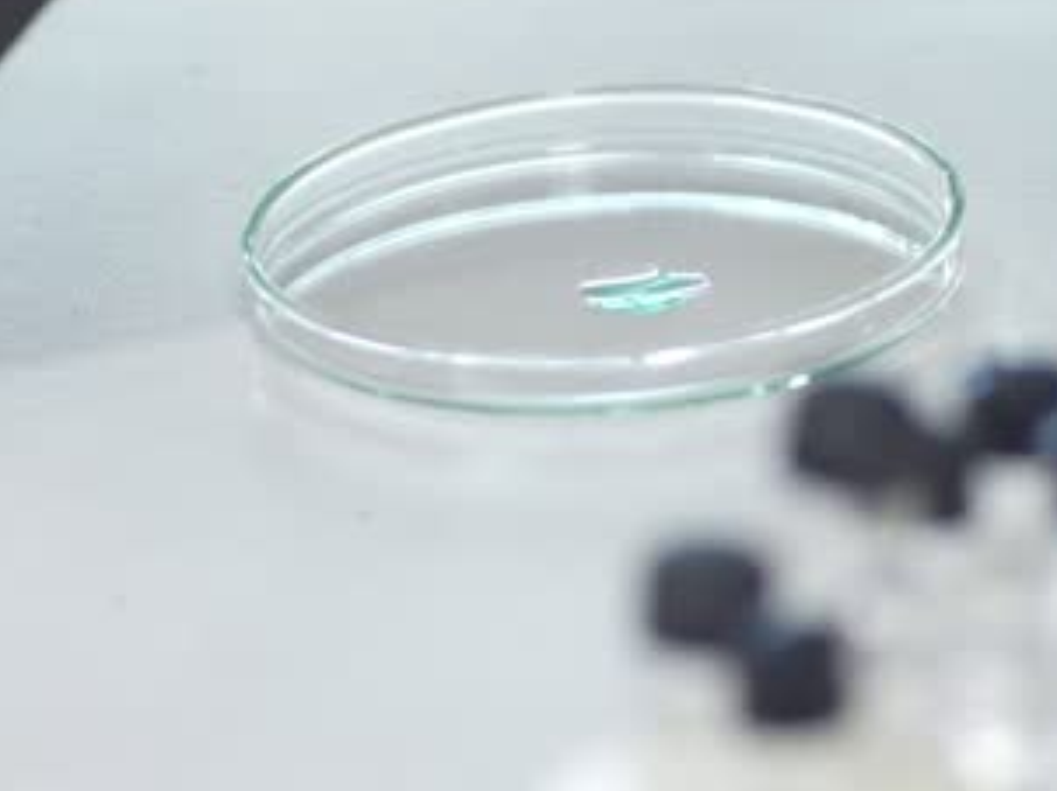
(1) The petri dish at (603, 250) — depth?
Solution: 67.8 cm
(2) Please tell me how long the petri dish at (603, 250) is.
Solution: 9.5 cm
